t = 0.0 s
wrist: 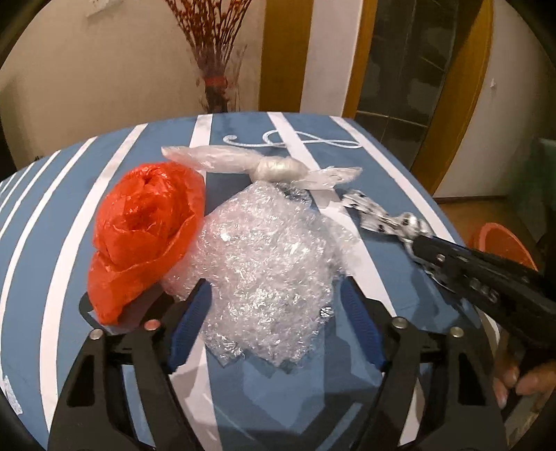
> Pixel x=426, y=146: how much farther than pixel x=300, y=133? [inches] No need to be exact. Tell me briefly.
Just about 38 in.
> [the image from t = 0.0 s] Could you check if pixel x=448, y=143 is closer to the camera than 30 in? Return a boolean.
false
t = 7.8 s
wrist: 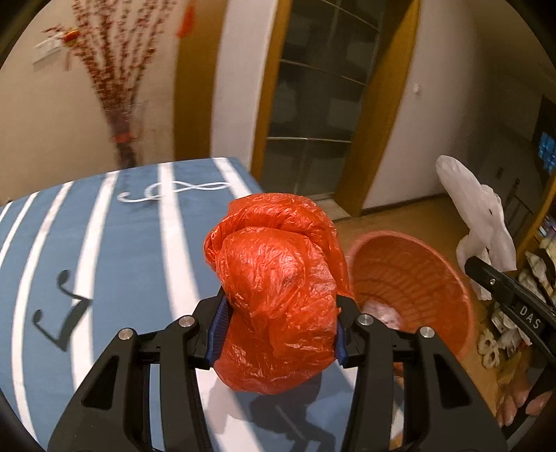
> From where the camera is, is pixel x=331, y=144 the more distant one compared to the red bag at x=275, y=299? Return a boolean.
true
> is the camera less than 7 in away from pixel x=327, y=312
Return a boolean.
true
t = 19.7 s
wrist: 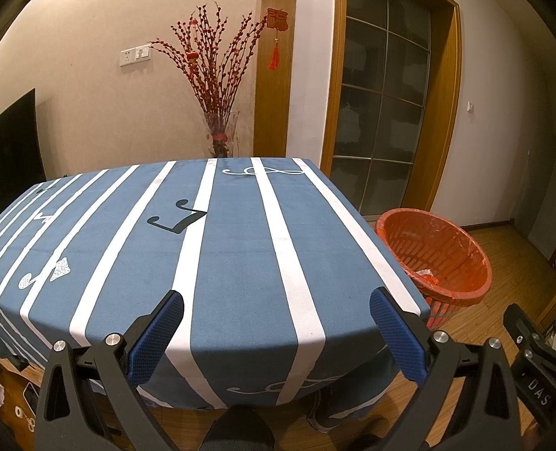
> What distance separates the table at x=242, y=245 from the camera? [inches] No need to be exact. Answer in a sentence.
The camera is 12 in from the table at x=242, y=245.
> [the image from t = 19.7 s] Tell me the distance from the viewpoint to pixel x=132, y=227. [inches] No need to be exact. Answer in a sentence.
Pixel x=132, y=227 sits about 13 in away.
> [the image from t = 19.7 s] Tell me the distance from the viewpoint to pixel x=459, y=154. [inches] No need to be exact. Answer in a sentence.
I'd say 51 in.
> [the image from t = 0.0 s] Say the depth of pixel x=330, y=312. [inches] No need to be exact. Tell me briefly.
About 5 in.
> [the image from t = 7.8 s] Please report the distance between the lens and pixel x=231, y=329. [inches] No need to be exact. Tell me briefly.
About 4 in from the camera.
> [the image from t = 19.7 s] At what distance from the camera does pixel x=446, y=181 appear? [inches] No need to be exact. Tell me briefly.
55 in.
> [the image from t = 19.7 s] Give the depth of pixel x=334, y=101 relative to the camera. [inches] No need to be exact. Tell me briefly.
Roughly 38 in.
